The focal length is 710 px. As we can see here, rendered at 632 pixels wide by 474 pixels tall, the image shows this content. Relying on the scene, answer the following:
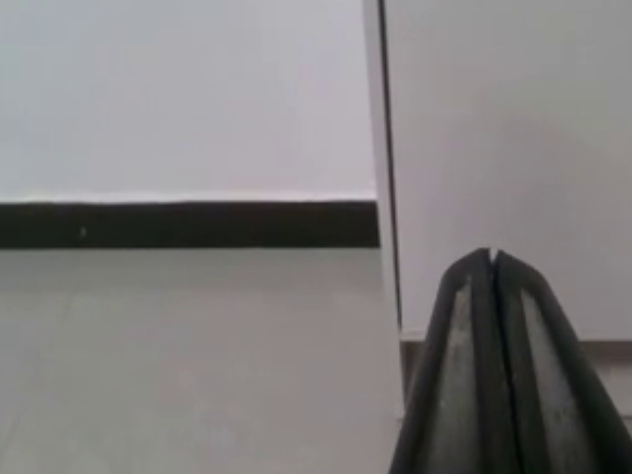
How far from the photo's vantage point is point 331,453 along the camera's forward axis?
1.905ft

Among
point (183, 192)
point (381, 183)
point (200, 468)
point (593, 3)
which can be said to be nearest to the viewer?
point (593, 3)

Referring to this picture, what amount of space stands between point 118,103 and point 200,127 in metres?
0.071

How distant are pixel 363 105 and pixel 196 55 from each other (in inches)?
5.65

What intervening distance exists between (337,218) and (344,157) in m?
0.066

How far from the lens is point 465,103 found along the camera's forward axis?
14.79 inches

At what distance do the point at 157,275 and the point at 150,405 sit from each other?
0.489 feet

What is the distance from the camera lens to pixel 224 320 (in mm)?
688

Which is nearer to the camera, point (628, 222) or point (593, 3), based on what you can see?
point (593, 3)

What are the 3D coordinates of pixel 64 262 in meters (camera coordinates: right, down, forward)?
(-0.252, 0.028, 0.764)

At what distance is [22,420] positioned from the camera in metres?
0.641

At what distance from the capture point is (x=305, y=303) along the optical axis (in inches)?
27.15

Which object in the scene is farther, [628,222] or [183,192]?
[183,192]

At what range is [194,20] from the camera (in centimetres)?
60.6

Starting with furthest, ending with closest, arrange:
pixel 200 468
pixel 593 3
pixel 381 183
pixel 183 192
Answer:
pixel 183 192 > pixel 200 468 > pixel 381 183 > pixel 593 3

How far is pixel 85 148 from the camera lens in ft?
2.291

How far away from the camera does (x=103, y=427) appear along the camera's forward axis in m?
0.627

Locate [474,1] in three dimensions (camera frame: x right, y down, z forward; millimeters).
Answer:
(76, -112, 339)

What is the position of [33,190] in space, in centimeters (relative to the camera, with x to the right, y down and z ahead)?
(-26.8, -4.2, 73.6)

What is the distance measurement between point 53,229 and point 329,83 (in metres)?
0.323

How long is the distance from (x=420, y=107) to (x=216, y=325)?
0.372 meters

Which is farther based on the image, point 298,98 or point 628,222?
point 298,98

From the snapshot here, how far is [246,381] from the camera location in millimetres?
638
